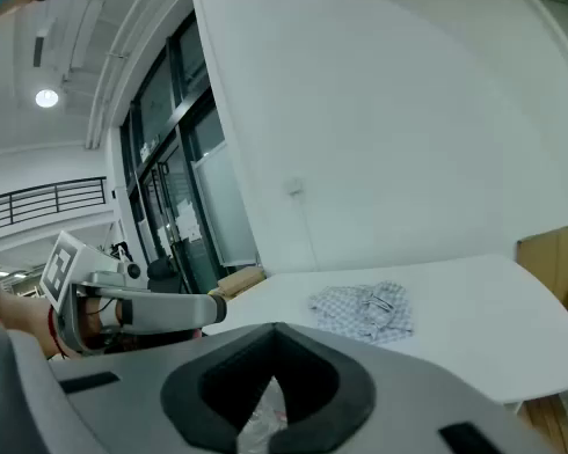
(1) dist point (215, 240) to point (296, 93)?
A) 1.64 meters
B) 2.60 meters
Solution: A)
(2) How far back from the lens is point (215, 240)?
A) 1.92 meters
B) 1.03 meters
Solution: A)
(3) What's the z-distance of point (405, 346) from the camera?
A) 0.59 meters
B) 0.27 meters
C) 0.13 meters
Solution: B)
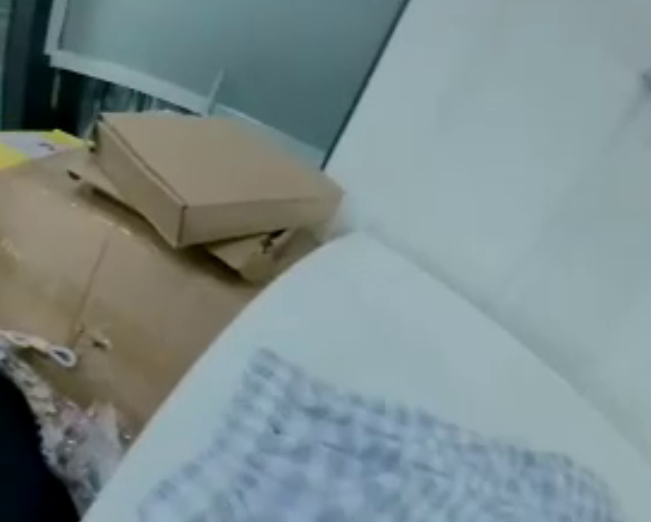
(4) dist point (417, 393) to point (367, 324)?
A) 0.15 meters
B) 0.25 meters
C) 0.09 meters
Solution: C)
(5) How far back from the lens is point (510, 166)?
A) 0.25 meters
B) 0.56 meters
C) 0.37 meters
D) 0.16 meters
Solution: B)
(6) What's the z-distance of point (417, 393) from the camera?
A) 0.51 meters
B) 0.30 meters
Solution: B)
